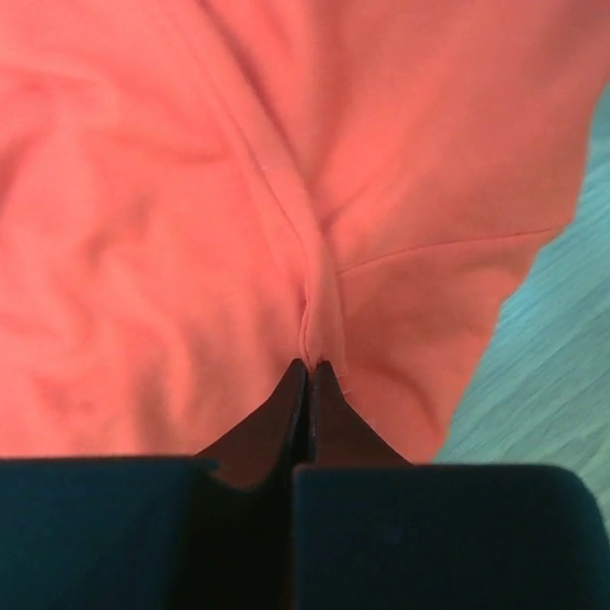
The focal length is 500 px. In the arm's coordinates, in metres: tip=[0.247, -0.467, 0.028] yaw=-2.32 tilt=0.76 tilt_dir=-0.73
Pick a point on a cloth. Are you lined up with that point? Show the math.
Cloth: pixel (186, 196)
Where the gripper would land if it went straight down: (315, 359)
Error right in the image ≈ -0.040 m
Error up in the image ≈ 0.052 m
Image right, in the arm's axes = (cos(yaw), sin(yaw)) = (cos(-2.32), sin(-2.32)) = (-0.681, -0.732)
Image up, in the arm's axes = (-sin(yaw), cos(yaw)) = (0.732, -0.681)
Move = error right × image right + error up × image up = -0.040 × (-0.681, -0.732) + 0.052 × (0.732, -0.681) = (0.065, -0.006) m
Goal = tip + move = (0.247, -0.467) + (0.065, -0.006) = (0.312, -0.473) m
Length of the move = √(0.065² + (-0.006)²) = 0.065 m
Lined up (within 0.02 m)? 0.065 ≥ 0.02, so no
